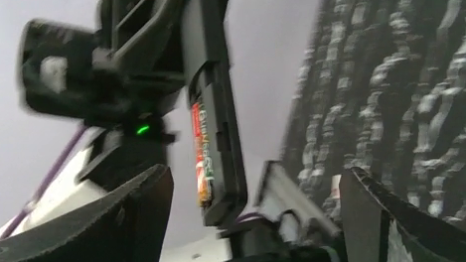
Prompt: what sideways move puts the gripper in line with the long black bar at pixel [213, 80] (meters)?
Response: left by 0.015 m

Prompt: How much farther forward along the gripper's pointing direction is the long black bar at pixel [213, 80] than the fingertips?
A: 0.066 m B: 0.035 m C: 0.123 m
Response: B

